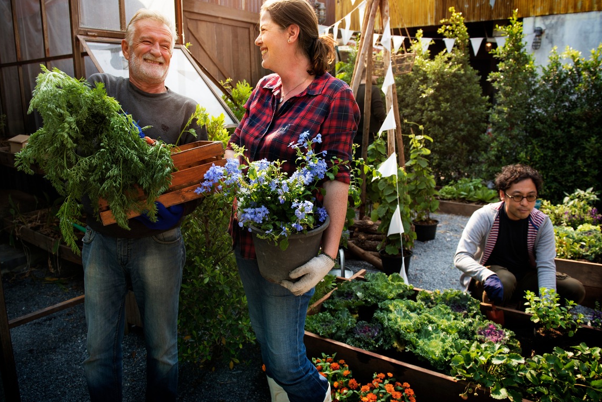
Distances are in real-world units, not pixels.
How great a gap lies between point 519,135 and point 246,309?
592 centimetres

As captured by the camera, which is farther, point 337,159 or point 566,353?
point 566,353

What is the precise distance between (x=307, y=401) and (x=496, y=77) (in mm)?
6805

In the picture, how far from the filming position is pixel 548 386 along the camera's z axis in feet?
6.62

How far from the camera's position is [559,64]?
21.7 feet

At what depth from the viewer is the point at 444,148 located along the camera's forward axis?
7.71 metres

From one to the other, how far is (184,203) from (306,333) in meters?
1.15

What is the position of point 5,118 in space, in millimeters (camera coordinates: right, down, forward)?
(-3225, -901, 4844)

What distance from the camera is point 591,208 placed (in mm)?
5164

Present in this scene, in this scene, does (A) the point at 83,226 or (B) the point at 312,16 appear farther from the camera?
(A) the point at 83,226

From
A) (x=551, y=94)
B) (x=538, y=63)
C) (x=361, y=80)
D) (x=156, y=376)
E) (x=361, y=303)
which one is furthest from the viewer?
(x=538, y=63)

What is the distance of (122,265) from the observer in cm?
189

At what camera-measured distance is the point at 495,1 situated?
995 cm

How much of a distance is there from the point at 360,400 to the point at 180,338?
1.06 m

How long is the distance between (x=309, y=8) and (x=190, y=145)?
0.72 metres

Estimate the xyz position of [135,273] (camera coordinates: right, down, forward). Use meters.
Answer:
(-0.71, 0.31, 1.91)

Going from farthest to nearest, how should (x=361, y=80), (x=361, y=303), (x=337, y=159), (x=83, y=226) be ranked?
(x=361, y=80)
(x=83, y=226)
(x=361, y=303)
(x=337, y=159)

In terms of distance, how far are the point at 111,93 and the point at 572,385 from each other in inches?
93.7

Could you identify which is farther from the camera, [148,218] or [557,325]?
[557,325]

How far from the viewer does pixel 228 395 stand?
2.59m

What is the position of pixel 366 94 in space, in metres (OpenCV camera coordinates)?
(0.67, -1.10, 4.58)

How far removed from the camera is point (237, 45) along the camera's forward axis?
25.8ft

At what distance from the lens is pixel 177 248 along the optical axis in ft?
6.55
